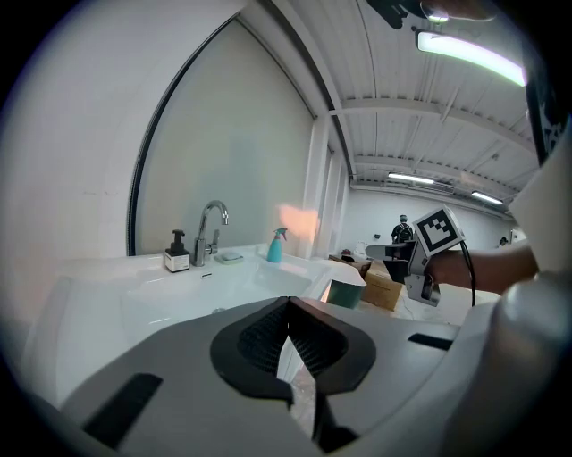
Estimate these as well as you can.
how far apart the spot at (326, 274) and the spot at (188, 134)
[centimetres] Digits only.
95.6
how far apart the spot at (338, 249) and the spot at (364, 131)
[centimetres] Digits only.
302.4
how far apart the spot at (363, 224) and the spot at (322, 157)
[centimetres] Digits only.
339.0
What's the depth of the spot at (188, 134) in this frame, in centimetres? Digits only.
48.4
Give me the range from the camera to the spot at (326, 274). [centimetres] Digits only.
61.1
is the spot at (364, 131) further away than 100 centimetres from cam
Yes.
